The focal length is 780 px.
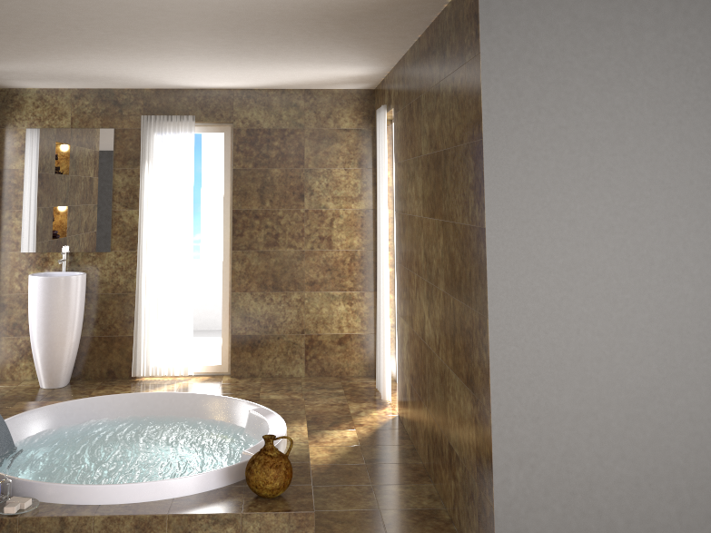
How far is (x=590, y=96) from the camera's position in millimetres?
3226

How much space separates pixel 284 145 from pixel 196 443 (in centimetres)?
284

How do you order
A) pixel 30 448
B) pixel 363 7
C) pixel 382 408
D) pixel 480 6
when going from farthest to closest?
pixel 382 408 > pixel 30 448 > pixel 363 7 > pixel 480 6

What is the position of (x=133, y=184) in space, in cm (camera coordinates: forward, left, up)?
(682, 194, 70)

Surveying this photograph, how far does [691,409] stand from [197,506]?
221cm

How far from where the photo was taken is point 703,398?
337 cm

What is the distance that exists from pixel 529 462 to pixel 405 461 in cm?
175

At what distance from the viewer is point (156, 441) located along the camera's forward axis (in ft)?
16.5

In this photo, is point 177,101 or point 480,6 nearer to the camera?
point 480,6

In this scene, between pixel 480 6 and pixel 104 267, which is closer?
pixel 480 6

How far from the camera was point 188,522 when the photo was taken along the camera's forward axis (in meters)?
3.86

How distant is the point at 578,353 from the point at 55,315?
4546 mm

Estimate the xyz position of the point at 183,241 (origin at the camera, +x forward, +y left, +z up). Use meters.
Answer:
(6.88, 1.49, 0.21)

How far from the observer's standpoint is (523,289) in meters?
3.27

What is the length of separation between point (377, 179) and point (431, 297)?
2215 millimetres

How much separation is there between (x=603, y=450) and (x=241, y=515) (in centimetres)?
163

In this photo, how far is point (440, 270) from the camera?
165 inches

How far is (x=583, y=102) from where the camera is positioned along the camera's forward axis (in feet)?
10.6

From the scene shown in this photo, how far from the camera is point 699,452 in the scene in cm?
339

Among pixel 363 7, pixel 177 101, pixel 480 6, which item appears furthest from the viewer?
pixel 177 101

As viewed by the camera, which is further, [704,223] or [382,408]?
[382,408]

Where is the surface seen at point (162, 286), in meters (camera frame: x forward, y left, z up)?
(6.88, 1.67, -0.17)

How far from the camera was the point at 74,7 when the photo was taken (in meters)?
3.71
